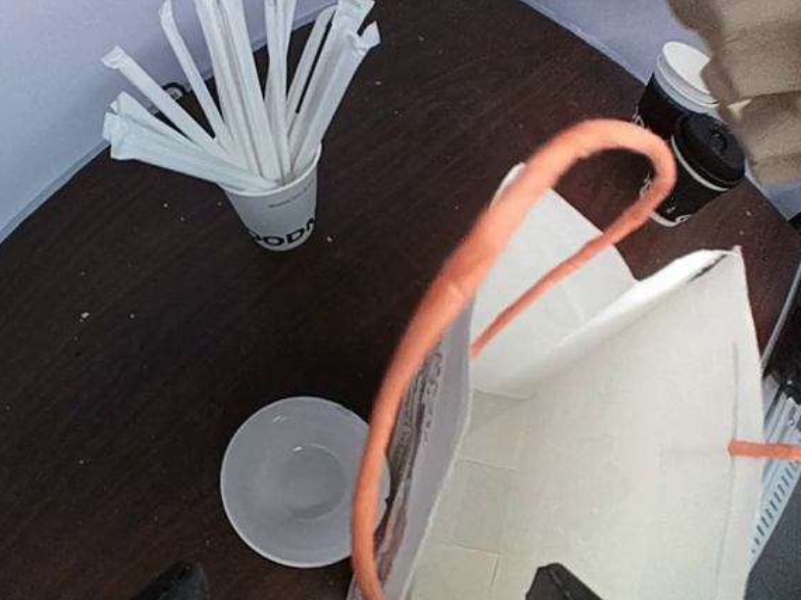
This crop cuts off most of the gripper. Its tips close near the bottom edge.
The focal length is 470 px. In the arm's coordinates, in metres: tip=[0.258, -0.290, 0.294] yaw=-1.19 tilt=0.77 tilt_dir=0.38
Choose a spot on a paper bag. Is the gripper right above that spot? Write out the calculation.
Paper bag: pixel (590, 464)
Where the gripper would land: (366, 533)
Offset right in the picture ≈ 0.121 m
Offset up in the picture ≈ 0.038 m
Picture right, in the arm's axes = (cos(yaw), sin(yaw)) = (cos(-1.19), sin(-1.19)) = (0.372, -0.928)
Picture up, in the arm's axes = (-sin(yaw), cos(yaw)) = (0.928, 0.372)
Move = offset right × picture right + offset up × picture up = 0.121 × (0.372, -0.928) + 0.038 × (0.928, 0.372) = (0.080, -0.098) m
Target = tip + move = (0.258, -0.290) + (0.080, -0.098) = (0.338, -0.388) m
Length of the move = √(0.080² + (-0.098)²) = 0.127 m
Lined up (within 0.02 m)? 0.127 ≥ 0.02, so no
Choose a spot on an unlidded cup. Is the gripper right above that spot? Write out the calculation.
Unlidded cup: pixel (277, 215)
Where the gripper would land: (366, 533)
Offset right in the picture ≈ -0.072 m
Offset up in the picture ≈ 0.237 m
Picture right, in the arm's axes = (cos(yaw), sin(yaw)) = (cos(-1.19), sin(-1.19)) = (0.372, -0.928)
Picture up, in the arm's axes = (-sin(yaw), cos(yaw)) = (0.928, 0.372)
Move = offset right × picture right + offset up × picture up = -0.072 × (0.372, -0.928) + 0.237 × (0.928, 0.372) = (0.193, 0.155) m
Target = tip + move = (0.258, -0.290) + (0.193, 0.155) = (0.451, -0.135) m
Length of the move = √(0.193² + 0.155²) = 0.248 m
Lined up (within 0.02 m)? 0.248 ≥ 0.02, so no
